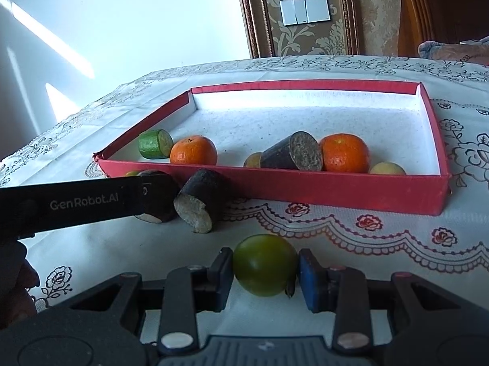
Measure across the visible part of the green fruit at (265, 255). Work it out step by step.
Physical size ≈ 2.9 cm
Endpoints: (265, 234), (265, 296)
Size in pixels = 296 - 234 = 62 px
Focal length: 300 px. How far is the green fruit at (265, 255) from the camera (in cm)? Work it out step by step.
Distance = focal length · physical size / size in pixels = 300 · 2.9 / 62 = 14.0 cm
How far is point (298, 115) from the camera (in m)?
0.348
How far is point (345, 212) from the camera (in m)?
0.204
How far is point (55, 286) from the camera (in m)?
0.180
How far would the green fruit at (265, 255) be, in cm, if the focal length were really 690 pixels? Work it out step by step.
Distance = focal length · physical size / size in pixels = 690 · 2.9 / 62 = 32.3 cm
